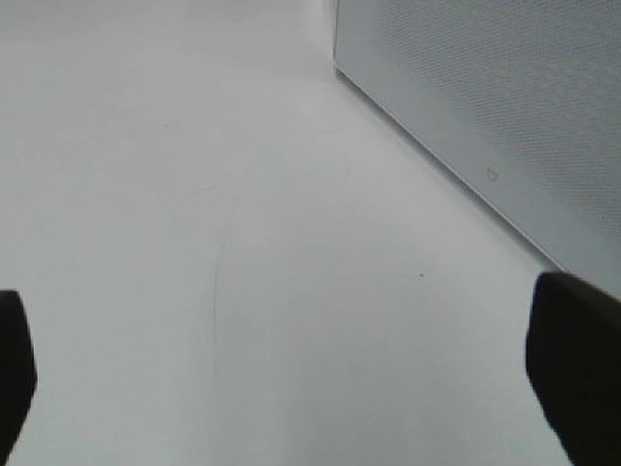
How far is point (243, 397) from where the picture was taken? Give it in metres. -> around 0.379 meters
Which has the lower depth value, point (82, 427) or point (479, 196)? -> point (82, 427)
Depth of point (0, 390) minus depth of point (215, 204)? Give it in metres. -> around -0.355 meters
